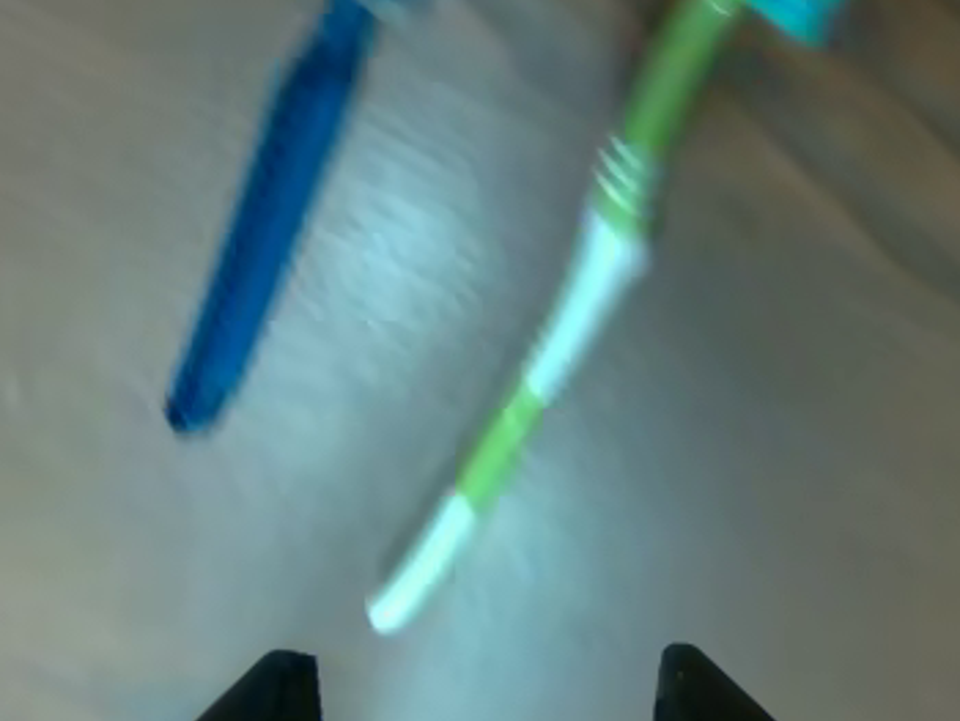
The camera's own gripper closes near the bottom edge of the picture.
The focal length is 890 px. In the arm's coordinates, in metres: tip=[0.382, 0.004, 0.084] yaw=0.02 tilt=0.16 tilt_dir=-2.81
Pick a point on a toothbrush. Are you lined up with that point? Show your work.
Toothbrush: at (569, 352)
Where the gripper would land: (532, 321)
Error right in the picture ≈ 0.008 m
Error up in the picture ≈ -0.001 m
Picture right, in the arm's axes = (cos(yaw), sin(yaw)) = (cos(0.02), sin(0.02)) = (1.000, 0.020)
Picture up, in the arm's axes = (-sin(yaw), cos(yaw)) = (-0.020, 1.000)
Move = error right × picture right + error up × picture up = 0.008 × (1.000, 0.020) + (-0.001) × (-0.020, 1.000) = (0.008, -0.001) m
Goal = tip + move = (0.382, 0.004) + (0.008, -0.001) = (0.390, 0.003) m
Length of the move = √(0.008² + (-0.001)²) = 0.008 m
Lined up (within 0.02 m)? 0.008 < 0.02, so yes
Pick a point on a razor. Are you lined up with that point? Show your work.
Razor: at (275, 209)
Where the gripper would land: (532, 321)
Error right in the picture ≈ -0.051 m
Error up in the picture ≈ 0.020 m
Picture right, in the arm's axes = (cos(yaw), sin(yaw)) = (cos(0.02), sin(0.02)) = (1.000, 0.020)
Picture up, in the arm's axes = (-sin(yaw), cos(yaw)) = (-0.020, 1.000)
Move = error right × picture right + error up × picture up = -0.051 × (1.000, 0.020) + 0.020 × (-0.020, 1.000) = (-0.051, 0.019) m
Goal = tip + move = (0.382, 0.004) + (-0.051, 0.019) = (0.331, 0.023) m
Length of the move = √((-0.051)² + 0.019²) = 0.054 m
Lined up (within 0.02 m)? 0.054 ≥ 0.02, so no
